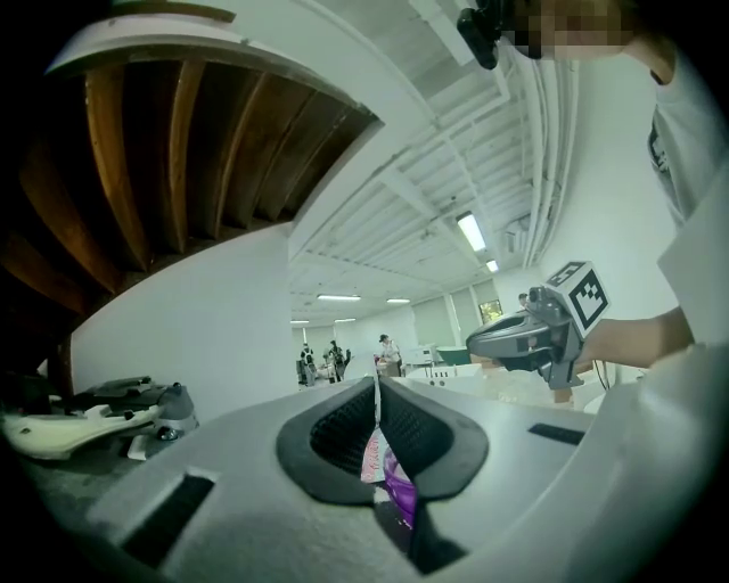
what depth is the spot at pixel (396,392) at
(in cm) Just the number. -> 8.6
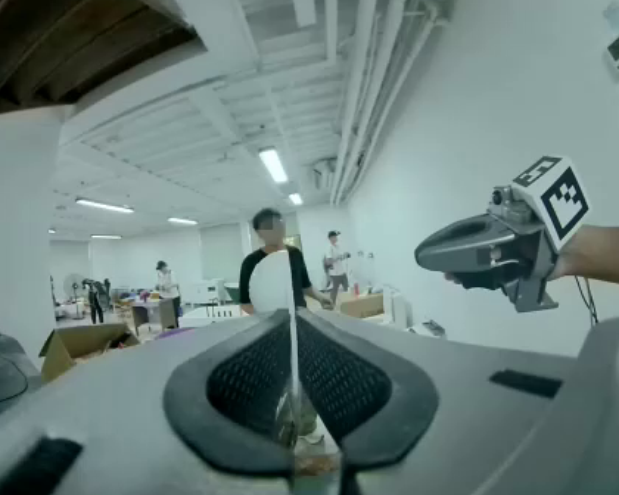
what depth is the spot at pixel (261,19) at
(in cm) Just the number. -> 87.8
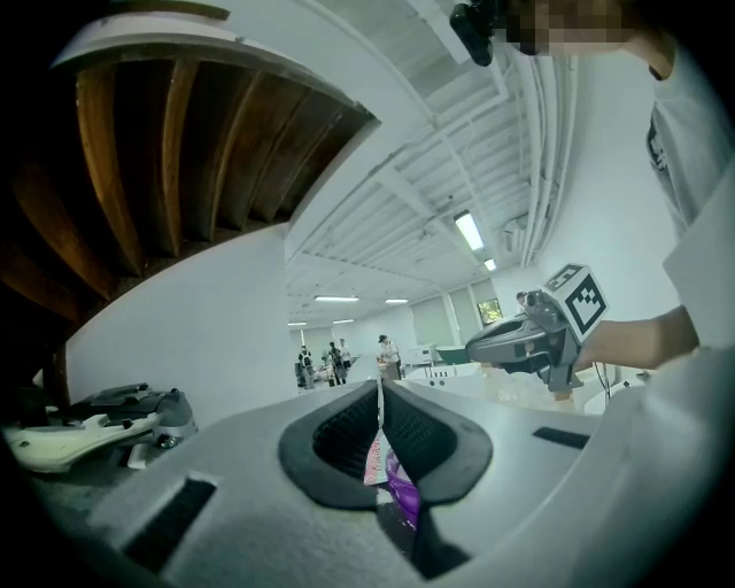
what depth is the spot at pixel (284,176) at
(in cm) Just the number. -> 100.8
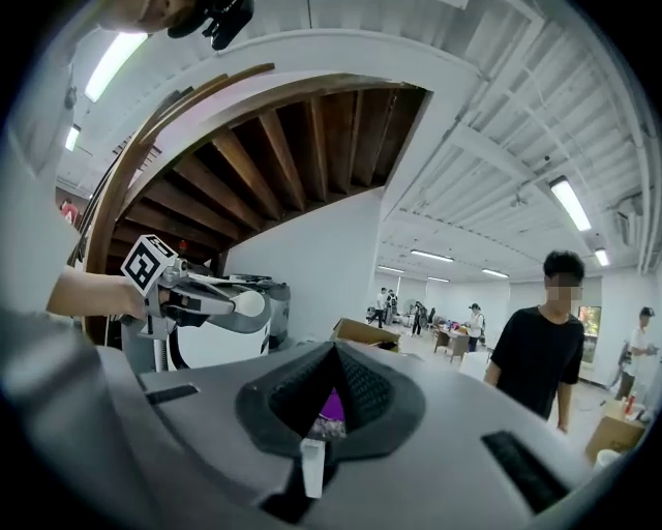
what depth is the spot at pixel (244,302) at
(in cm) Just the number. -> 25.7
